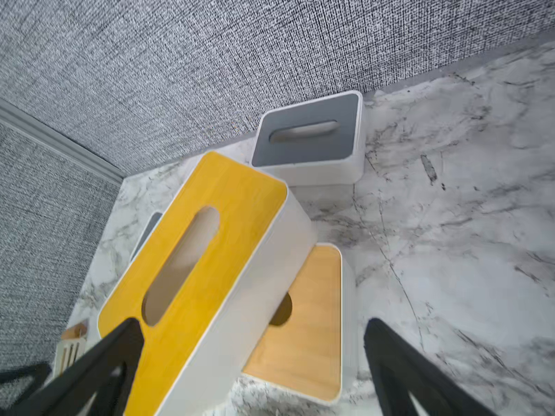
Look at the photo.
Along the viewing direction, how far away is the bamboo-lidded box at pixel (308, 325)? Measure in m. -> 0.231 metres or so.
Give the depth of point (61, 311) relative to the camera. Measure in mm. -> Roughly 607 millimetres.
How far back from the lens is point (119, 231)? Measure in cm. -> 62.4 centimetres or so.
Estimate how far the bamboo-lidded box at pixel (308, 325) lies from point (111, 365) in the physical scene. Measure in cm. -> Best guess: 18.7 centimetres.
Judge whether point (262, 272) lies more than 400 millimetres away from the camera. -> No.
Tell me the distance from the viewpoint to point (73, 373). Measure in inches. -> Roughly 2.4 inches from the viewpoint.
